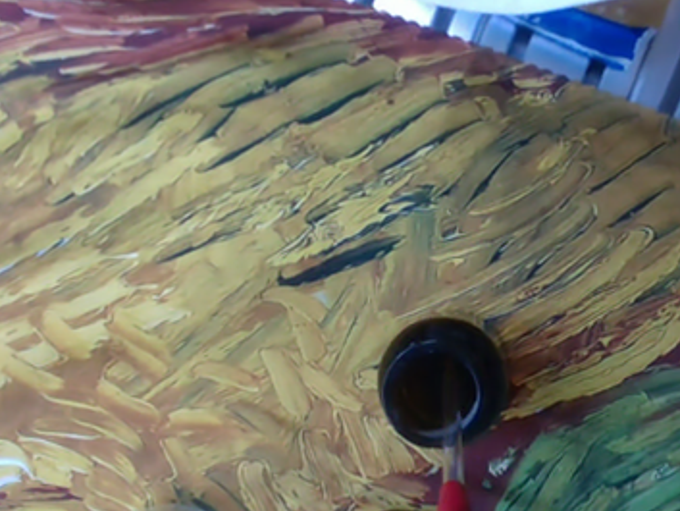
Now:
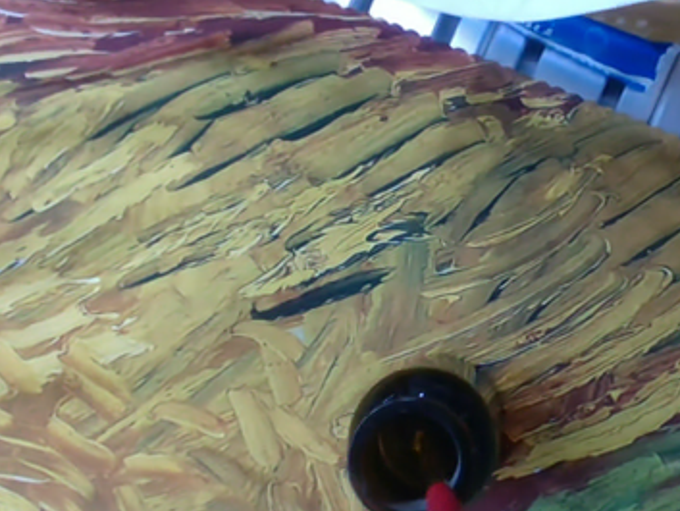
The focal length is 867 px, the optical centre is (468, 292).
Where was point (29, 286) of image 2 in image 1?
[74, 262]
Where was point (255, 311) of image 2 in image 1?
[281, 278]
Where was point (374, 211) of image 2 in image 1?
[385, 185]
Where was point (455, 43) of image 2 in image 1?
[452, 31]
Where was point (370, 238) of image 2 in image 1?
[382, 209]
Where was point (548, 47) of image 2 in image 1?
[536, 33]
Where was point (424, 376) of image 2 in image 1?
[441, 326]
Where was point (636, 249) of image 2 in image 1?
[620, 212]
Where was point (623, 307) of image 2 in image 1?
[610, 263]
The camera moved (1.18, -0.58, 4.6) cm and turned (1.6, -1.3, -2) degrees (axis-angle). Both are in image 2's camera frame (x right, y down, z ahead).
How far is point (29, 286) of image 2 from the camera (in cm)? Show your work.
Match in image 1: (74, 262)
Lens distortion: small
Corrected for the turn = (74, 262) rotated by (-1.6, 1.3, 2) degrees = (99, 273)
Shift in x = 99 − 29 = 70 px
Pixels from centre = 99 − 468 = -369 px
Depth = (focal length × move right − pixels from centre × move ahead) ÷ shift = (867 × 1.18 − (-369) × 4.6) ÷ 70 = (1023.06 − (-1697.4)) ÷ 70 = 2720.46 ÷ 70 = 38.9 cm
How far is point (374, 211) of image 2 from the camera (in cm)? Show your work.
Match in image 1: (385, 185)
Lens distortion: small
Corrected for the turn = (385, 185) rotated by (-1.6, 1.3, 2) degrees = (408, 207)
Shift in x = 408 − 374 = 34 px
Pixels from centre = 408 − 468 = -60 px
Depth = (focal length × move right − pixels from centre × move ahead) ÷ shift = (867 × 1.18 − (-60) × 4.6) ÷ 34 = (1023.06 − (-276)) ÷ 34 = 1299.06 ÷ 34 = 38.2 cm
